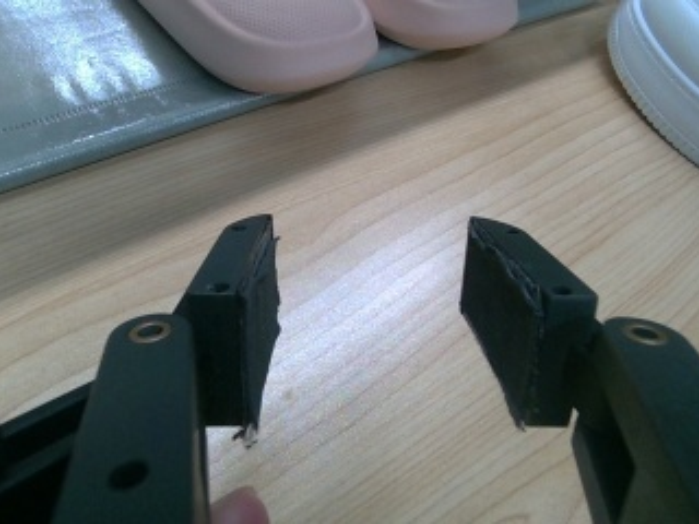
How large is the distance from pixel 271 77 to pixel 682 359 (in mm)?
183

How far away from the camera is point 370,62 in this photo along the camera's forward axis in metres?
0.25

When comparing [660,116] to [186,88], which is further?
[660,116]

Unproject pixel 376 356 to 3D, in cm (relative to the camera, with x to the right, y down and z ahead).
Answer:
(1.0, 3.5, 17.3)

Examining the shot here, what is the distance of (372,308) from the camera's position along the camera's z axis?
18.3cm

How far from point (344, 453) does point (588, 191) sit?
18.5 cm

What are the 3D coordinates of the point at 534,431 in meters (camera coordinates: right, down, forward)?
(0.066, 0.061, 0.170)

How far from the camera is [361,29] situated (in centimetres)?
21.9

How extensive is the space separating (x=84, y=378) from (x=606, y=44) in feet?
1.22

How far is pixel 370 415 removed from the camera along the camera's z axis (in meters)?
0.16

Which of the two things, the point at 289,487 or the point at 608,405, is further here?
the point at 289,487

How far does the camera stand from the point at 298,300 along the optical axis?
179 millimetres

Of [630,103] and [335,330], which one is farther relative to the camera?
[630,103]

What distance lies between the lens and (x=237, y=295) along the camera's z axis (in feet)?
0.25

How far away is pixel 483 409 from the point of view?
17.1 cm

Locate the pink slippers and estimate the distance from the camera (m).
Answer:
[315, 27], 0.211 m

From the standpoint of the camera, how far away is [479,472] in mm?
159

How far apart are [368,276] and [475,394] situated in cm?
6.0
